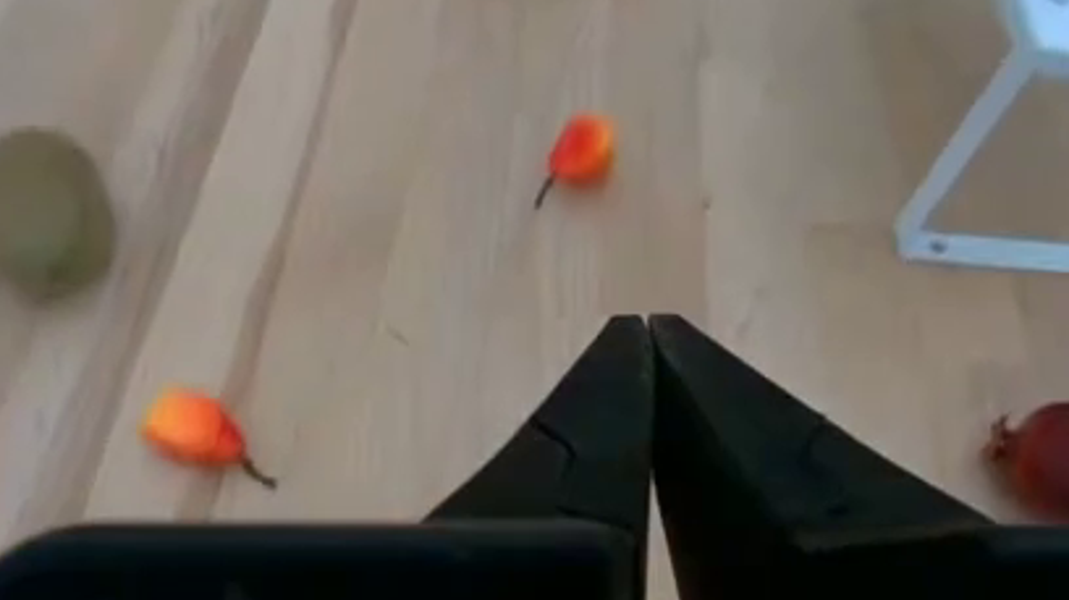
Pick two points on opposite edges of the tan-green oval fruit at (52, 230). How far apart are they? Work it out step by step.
Real size ≈ 6.8 cm
Edges: (6, 138), (81, 288)
Apparent size = sqrt((81 - 6)^2 + (288 - 138)^2) = 168 px
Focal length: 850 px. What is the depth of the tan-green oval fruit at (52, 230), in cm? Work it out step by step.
Distance from the camera = focal length * real size / apparent size = 850 * 6.8 / 168 = 34.4 cm
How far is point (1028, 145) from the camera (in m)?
0.428
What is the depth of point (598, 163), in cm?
39.1
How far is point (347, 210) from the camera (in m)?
0.388
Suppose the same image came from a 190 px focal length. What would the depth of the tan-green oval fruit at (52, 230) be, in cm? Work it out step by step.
Distance from the camera = focal length * real size / apparent size = 190 * 6.8 / 168 = 7.7 cm
